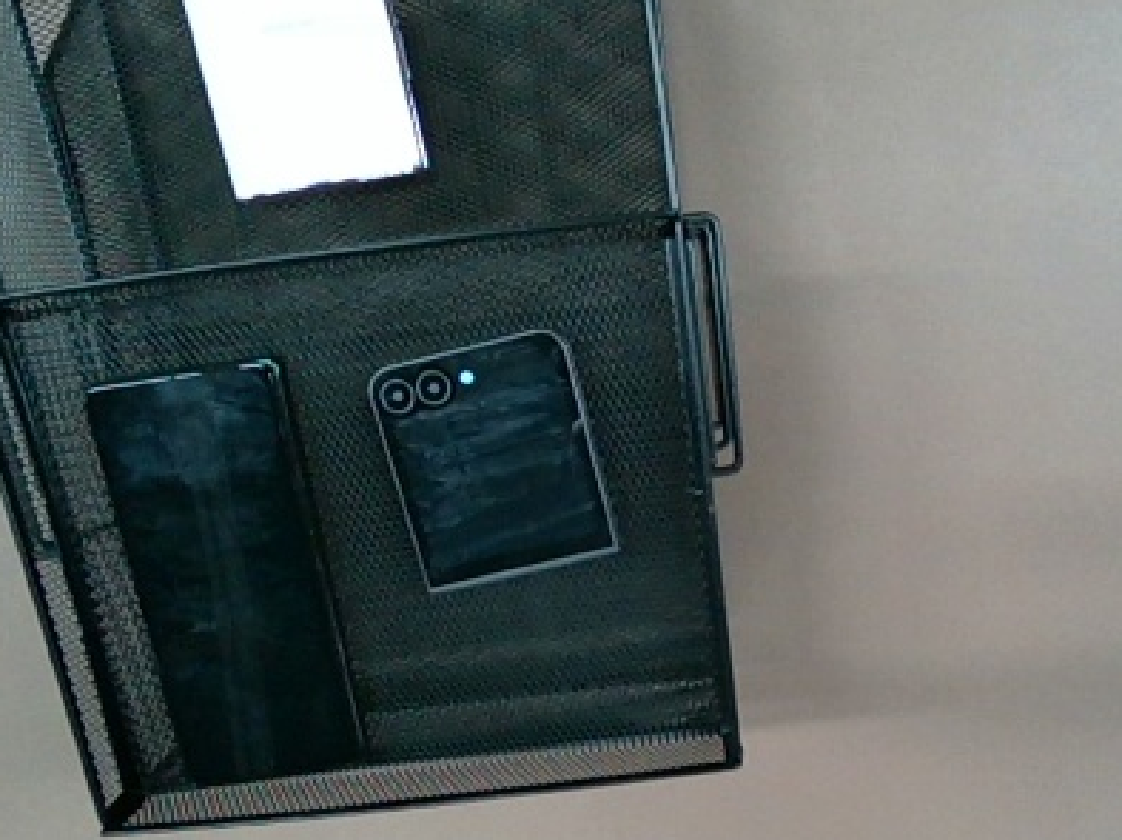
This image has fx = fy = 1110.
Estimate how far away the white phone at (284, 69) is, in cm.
41.7
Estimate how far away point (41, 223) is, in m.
0.41
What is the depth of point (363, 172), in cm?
42.1
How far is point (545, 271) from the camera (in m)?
0.38
